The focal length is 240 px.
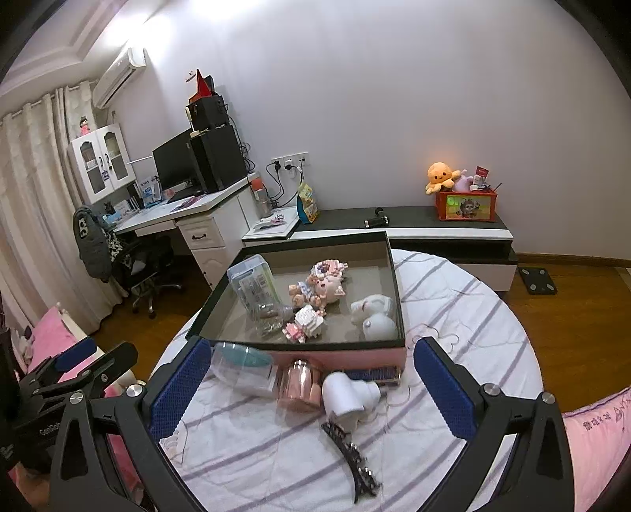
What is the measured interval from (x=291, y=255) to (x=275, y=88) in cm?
124.5

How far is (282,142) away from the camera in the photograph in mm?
1338

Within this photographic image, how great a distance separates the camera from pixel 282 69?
1039mm

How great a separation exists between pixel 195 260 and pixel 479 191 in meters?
2.45

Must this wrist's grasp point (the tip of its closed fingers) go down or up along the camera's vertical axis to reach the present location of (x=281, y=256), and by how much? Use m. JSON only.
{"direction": "up", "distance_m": 0.062}

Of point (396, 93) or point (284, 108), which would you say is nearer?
point (396, 93)

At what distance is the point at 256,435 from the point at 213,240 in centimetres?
118.1

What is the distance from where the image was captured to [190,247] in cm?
133.1

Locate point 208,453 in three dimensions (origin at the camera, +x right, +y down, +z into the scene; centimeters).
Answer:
(-11.6, 20.9, 19.9)

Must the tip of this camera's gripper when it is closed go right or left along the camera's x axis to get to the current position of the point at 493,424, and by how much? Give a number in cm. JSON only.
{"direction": "right", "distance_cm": 5.1}

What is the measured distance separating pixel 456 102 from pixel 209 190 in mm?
1486

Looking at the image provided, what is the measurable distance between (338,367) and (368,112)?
51.11 inches

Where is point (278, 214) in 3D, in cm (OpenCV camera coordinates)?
(-20.8, -35.8, 152.5)

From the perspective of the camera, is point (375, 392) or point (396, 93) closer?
point (375, 392)

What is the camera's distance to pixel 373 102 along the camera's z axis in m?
1.04

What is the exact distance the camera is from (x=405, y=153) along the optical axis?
1156mm

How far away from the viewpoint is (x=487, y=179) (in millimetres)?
1053

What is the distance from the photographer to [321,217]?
4.699 ft

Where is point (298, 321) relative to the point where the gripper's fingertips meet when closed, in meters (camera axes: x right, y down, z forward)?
(-0.017, 0.031, 0.184)

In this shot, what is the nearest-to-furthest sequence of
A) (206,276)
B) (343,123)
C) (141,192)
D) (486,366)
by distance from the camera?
(486,366)
(343,123)
(206,276)
(141,192)

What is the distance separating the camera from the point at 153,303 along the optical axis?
1.72m

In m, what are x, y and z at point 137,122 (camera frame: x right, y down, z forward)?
(-1.578, -1.348, 1.485)

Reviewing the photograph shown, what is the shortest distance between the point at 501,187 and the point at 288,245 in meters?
1.37

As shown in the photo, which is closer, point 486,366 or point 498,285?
point 486,366

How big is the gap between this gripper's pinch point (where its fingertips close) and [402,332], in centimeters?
14.1

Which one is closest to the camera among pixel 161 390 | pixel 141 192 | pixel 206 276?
pixel 161 390

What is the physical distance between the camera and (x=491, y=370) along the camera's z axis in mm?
204
